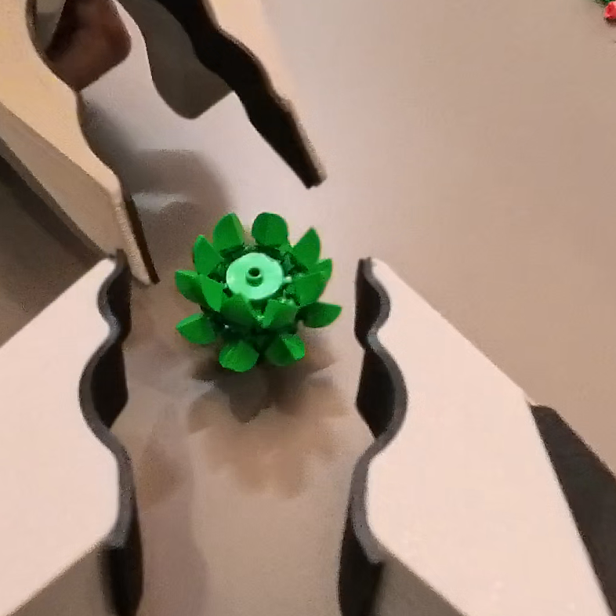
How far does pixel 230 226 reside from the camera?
0.18 metres

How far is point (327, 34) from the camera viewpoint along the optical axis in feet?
0.97

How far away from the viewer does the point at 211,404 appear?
7.39 inches

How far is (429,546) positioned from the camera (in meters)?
0.07

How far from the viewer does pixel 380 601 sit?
0.242 feet

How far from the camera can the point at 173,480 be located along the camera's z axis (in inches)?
6.86

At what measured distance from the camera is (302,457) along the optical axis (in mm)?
180

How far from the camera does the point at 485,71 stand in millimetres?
281

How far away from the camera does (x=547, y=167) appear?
249 millimetres
